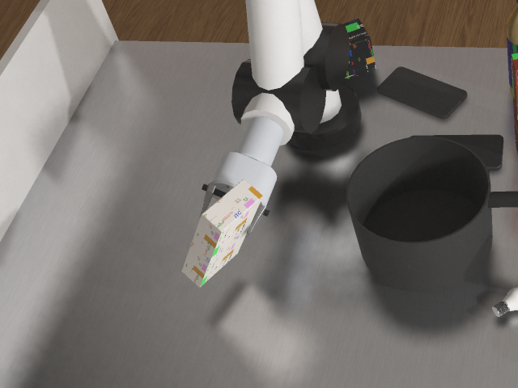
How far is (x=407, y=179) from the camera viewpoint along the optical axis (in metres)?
1.475

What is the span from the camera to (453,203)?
1461 mm

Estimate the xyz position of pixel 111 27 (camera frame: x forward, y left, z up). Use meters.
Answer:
(1.922, 0.293, 0.332)

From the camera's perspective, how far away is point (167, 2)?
3.624 m

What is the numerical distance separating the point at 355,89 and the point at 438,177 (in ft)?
0.946

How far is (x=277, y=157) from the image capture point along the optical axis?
5.306ft

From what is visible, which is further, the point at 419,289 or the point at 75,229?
the point at 75,229

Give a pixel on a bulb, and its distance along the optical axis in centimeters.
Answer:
(507, 303), 130.1 centimeters

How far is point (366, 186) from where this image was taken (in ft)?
4.719

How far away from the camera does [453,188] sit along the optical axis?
1467 mm

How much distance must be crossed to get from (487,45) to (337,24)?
169.4 cm

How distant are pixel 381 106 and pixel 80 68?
0.582m

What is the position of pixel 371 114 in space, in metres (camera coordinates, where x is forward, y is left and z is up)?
(1.633, -0.190, 0.134)

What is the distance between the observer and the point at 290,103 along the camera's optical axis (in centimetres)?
145.2

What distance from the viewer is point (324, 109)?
5.179 ft

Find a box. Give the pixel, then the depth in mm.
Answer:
[221, 232], 1266 mm

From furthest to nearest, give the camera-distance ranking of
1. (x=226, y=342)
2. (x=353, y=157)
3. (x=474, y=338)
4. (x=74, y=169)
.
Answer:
(x=74, y=169) → (x=353, y=157) → (x=226, y=342) → (x=474, y=338)

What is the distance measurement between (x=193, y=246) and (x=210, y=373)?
18.2 cm

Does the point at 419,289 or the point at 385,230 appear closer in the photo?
the point at 419,289
